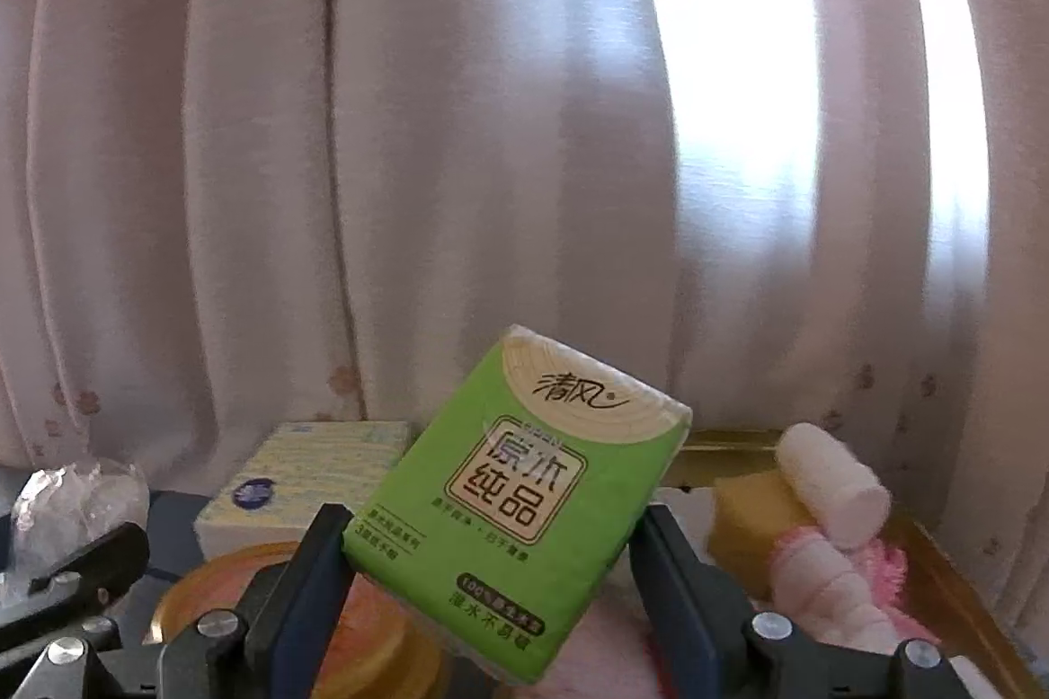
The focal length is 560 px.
distance from camera to the white roll at (846, 497), in m? Tell me briefly.
=> About 0.208 metres from the camera.
Give me the width of the green tissue pack at (507, 513), please. Report lengths in m. Tell me briefly.
=> The green tissue pack at (507, 513): about 0.045 metres.
